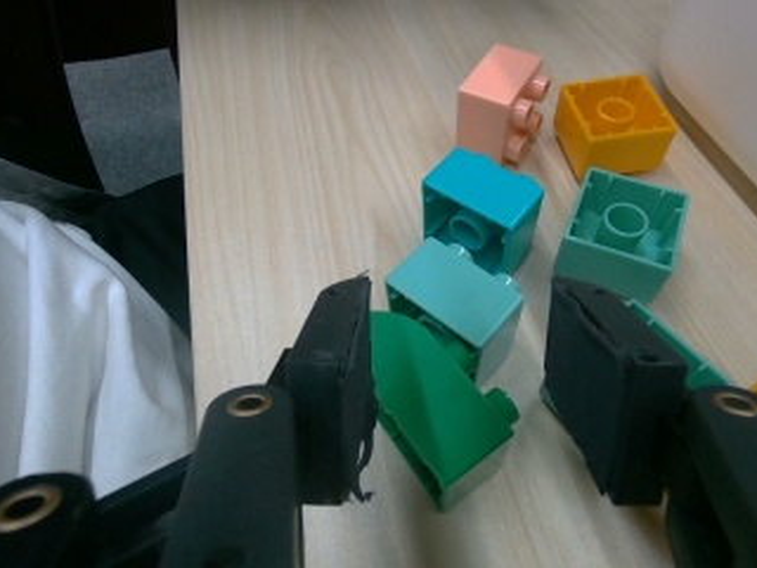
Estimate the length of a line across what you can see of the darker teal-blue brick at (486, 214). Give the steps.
Real span ≈ 3.7 cm
Edge pixels: (422, 185), (532, 235)
Span in pixels = √((532 - 422)² + (235 - 185)²) = 121 px
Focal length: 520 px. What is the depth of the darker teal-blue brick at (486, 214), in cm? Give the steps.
Distance = focal length · real span / span in pixels = 520 · 3.7 / 121 = 15.9 cm
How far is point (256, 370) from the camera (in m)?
0.154
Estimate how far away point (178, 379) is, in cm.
18.2
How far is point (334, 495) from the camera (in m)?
0.076
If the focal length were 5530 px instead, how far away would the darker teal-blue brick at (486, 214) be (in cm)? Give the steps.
Distance = focal length · real span / span in pixels = 5530 · 3.7 / 121 = 169.1 cm
